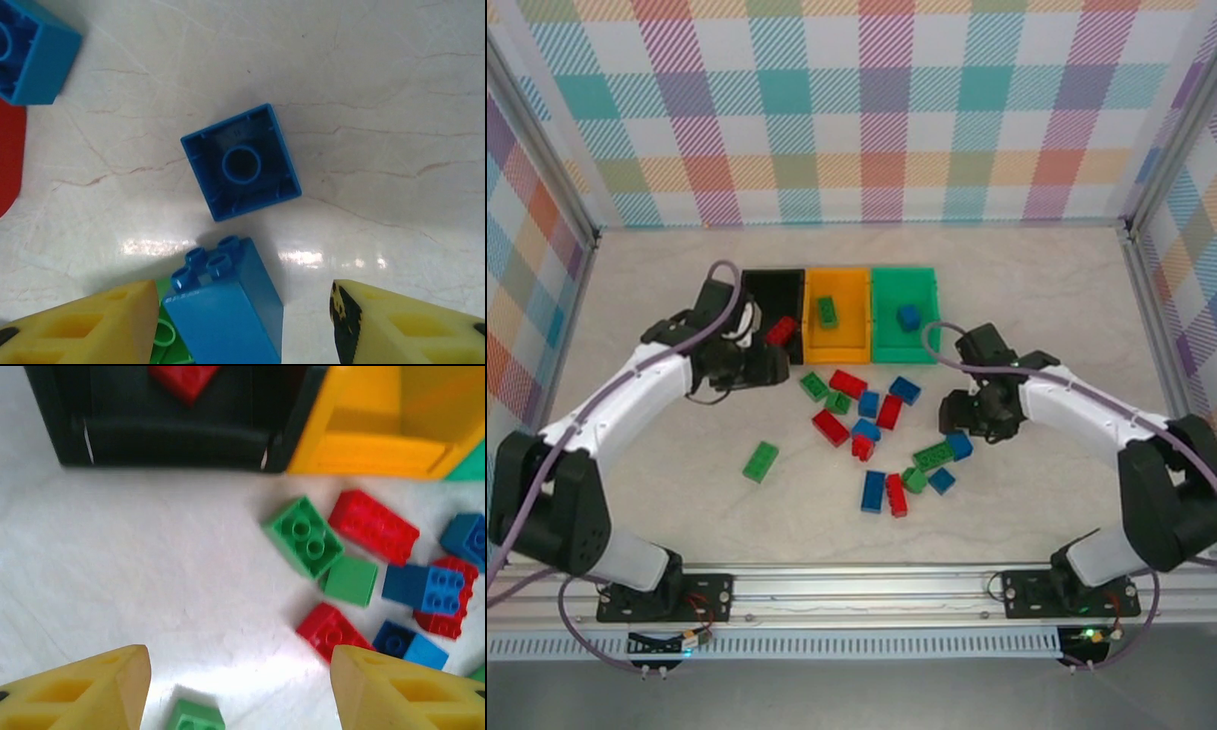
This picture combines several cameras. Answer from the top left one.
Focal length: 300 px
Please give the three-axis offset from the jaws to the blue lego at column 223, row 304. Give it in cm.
0.7 cm to the left, 1.1 cm down and 0.6 cm forward
